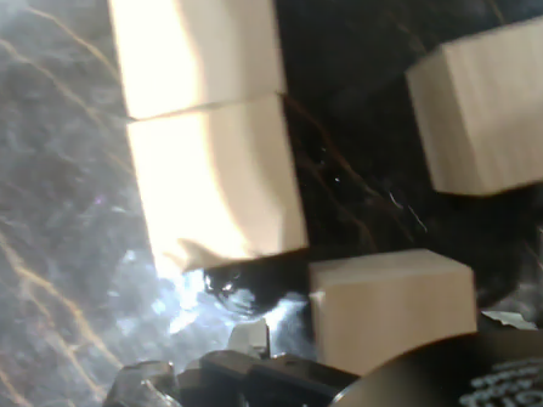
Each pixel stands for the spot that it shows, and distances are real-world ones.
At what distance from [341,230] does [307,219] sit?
0.057 ft

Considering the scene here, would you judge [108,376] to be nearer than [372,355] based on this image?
No

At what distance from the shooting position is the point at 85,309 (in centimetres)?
26.7

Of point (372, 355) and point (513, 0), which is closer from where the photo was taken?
point (372, 355)

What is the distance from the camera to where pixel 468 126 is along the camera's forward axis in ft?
0.688

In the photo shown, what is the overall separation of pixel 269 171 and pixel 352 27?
10.0 cm

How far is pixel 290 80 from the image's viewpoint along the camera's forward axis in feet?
0.869

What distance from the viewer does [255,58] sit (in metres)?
0.207

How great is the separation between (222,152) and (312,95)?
77mm

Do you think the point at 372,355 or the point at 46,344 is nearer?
the point at 372,355

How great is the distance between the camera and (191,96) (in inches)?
8.14

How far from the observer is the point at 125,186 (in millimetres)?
265

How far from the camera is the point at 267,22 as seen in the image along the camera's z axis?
20.6cm

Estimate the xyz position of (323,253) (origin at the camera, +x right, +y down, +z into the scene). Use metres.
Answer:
(0.026, 0.024, 0.268)

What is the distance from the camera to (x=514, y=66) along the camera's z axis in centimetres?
20.9

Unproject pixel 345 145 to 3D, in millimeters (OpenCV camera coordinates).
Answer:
(36, -28, 266)

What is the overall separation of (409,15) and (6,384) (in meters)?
0.263

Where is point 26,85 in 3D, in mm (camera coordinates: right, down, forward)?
(-116, -56, 262)

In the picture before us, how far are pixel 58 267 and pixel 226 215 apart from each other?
10.6cm

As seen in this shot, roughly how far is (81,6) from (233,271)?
0.145m

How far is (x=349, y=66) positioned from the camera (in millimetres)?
265
